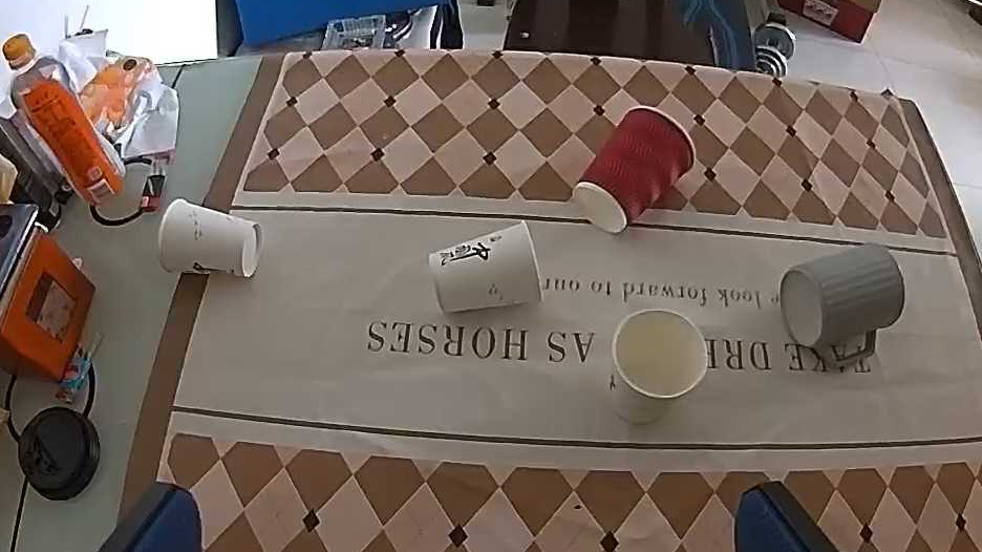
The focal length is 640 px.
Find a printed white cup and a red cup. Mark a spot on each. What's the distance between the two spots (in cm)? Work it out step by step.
Printed white cup: at (486, 269), depth ≈ 55.0 cm
Red cup: at (636, 182), depth ≈ 59.3 cm
Difference across the image ≈ 16.8 cm
Depth difference = 59.3 − 55.0 = 4.3 cm
Total distance = √(difference across the image² + depth difference²) = √(16.8² + 4.3²) = 17.3 cm
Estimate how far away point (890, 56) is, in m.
1.90
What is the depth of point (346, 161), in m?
0.69
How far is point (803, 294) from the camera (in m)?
0.54
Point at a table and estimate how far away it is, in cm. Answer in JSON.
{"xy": [977, 321], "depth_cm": 56.9}
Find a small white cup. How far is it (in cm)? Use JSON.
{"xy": [208, 239], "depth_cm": 57.9}
